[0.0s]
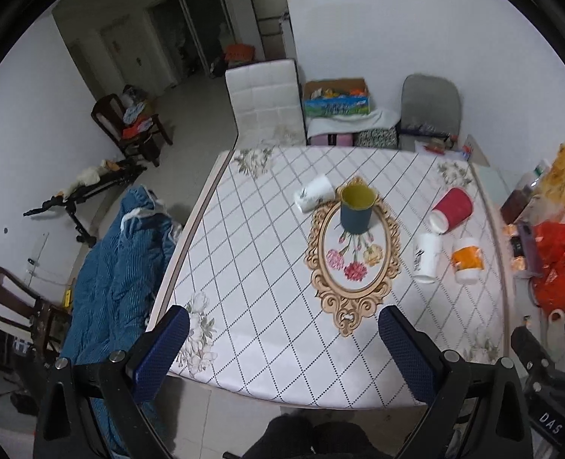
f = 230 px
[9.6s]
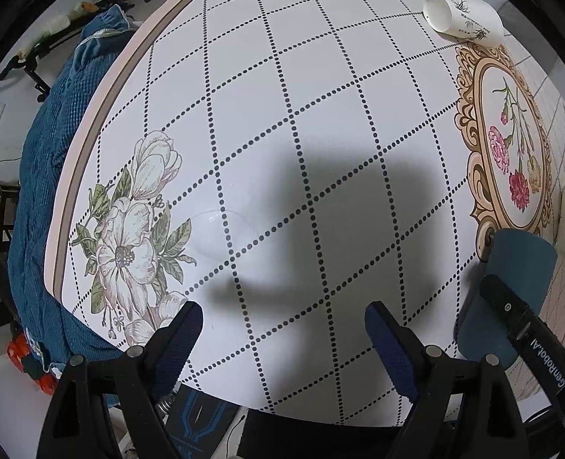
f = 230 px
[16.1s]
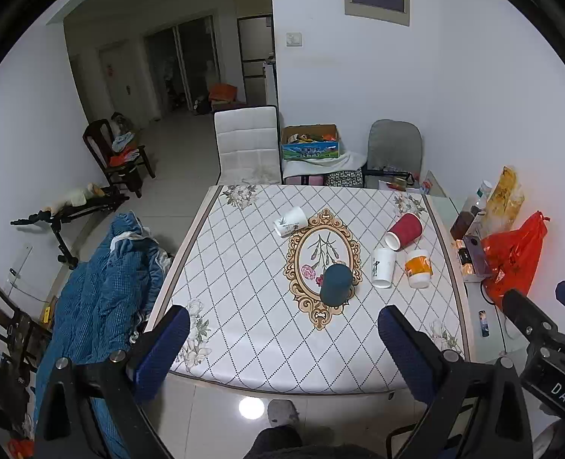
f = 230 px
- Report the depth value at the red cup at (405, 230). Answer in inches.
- ~24.1 inches.
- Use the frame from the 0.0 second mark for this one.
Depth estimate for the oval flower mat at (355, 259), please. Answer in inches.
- ~18.9 inches.
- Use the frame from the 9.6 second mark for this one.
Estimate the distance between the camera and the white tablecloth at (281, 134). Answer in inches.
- ~6.9 inches.
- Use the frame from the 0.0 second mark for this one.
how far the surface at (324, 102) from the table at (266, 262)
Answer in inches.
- ~38.1 inches.
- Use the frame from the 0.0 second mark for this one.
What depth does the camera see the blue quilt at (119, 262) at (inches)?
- ~33.2 inches.
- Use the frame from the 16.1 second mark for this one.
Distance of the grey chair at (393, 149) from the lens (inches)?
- ~52.9 inches.
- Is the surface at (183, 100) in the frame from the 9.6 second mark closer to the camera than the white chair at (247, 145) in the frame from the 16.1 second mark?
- Yes.
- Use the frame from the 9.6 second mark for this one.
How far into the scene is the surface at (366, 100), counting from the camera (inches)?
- ~6.8 inches.
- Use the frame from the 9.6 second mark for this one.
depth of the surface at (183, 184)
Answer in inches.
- ~7.0 inches.
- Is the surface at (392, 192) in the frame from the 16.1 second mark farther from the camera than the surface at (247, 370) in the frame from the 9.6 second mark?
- Yes.
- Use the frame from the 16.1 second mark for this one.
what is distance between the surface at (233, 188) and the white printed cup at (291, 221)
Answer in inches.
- ~13.2 inches.
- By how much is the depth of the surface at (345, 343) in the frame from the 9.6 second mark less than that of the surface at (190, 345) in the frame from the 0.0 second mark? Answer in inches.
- 10.1 inches.
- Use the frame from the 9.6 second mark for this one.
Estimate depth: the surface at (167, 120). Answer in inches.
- ~6.9 inches.
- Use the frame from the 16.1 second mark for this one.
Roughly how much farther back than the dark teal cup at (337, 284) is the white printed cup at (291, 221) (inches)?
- ~7.7 inches.
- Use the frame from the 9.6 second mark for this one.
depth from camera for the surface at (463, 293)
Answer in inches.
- ~6.8 inches.
